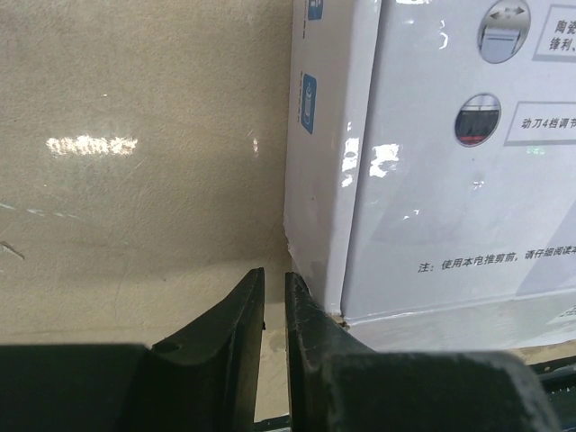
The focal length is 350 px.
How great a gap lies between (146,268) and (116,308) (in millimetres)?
26

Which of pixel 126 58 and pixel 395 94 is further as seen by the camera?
pixel 126 58

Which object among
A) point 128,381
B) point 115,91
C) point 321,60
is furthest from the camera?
point 115,91

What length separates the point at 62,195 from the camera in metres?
0.132

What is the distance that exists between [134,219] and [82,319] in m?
0.058

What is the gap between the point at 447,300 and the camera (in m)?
0.124

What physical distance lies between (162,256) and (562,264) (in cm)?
15.9

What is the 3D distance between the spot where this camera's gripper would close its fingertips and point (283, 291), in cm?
3.5

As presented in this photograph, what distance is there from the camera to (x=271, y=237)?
164 millimetres

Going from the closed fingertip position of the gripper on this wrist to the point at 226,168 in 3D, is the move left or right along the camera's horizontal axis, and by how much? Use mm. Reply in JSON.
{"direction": "left", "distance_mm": 19}

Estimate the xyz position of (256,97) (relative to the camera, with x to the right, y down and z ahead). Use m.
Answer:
(-0.014, -0.046, 0.133)

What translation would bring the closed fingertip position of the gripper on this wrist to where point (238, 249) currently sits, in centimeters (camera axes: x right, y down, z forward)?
(-1.8, -1.0, 1.4)

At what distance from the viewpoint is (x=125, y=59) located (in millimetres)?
117

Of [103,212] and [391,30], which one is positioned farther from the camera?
[103,212]

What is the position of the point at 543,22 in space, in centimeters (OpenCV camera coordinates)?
(5.9, -4.6, 8.2)

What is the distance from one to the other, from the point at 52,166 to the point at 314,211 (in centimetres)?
9.7

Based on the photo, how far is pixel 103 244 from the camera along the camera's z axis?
5.71 inches

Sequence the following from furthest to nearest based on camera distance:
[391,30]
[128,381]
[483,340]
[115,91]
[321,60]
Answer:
[483,340]
[115,91]
[321,60]
[391,30]
[128,381]

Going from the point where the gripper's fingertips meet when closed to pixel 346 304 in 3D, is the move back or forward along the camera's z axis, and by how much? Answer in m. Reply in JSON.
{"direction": "back", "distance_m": 0.033}

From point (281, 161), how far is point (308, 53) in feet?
0.158

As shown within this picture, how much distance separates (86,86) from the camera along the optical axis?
11.8cm

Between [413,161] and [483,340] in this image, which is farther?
[483,340]

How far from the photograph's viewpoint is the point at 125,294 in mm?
159

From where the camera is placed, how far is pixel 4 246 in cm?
13.6

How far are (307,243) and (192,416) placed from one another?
0.250 feet

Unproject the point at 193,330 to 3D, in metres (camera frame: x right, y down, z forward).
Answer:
(-0.024, 0.027, 0.084)

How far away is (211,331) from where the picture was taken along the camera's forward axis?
3.29 inches
